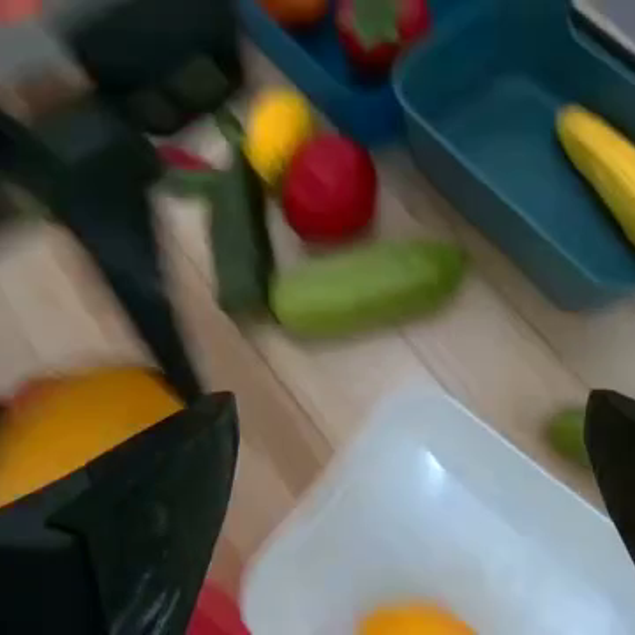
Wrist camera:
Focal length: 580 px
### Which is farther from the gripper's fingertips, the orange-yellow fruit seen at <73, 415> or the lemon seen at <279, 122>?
lemon

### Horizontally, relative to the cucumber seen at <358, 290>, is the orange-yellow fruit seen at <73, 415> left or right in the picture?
left

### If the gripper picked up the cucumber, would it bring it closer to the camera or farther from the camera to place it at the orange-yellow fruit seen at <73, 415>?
closer

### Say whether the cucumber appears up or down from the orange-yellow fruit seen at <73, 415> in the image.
up

